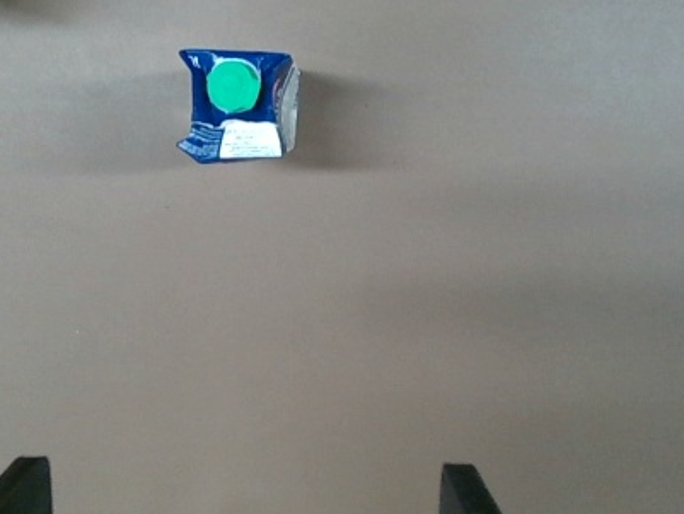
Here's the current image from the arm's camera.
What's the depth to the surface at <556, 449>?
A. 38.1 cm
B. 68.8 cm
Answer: B. 68.8 cm
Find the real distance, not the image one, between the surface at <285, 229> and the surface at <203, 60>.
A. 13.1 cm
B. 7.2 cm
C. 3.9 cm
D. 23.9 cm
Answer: D. 23.9 cm
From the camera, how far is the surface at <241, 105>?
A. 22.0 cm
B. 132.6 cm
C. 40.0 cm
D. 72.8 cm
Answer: C. 40.0 cm
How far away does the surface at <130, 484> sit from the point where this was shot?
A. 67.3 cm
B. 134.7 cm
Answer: A. 67.3 cm
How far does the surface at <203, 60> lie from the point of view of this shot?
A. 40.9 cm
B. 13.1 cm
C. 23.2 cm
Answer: A. 40.9 cm
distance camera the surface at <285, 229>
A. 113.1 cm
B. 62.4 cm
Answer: B. 62.4 cm
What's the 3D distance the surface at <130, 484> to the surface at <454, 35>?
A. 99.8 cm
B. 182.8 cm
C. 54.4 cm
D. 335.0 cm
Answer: C. 54.4 cm
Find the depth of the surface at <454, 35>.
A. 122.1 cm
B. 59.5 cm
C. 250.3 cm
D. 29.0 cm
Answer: B. 59.5 cm
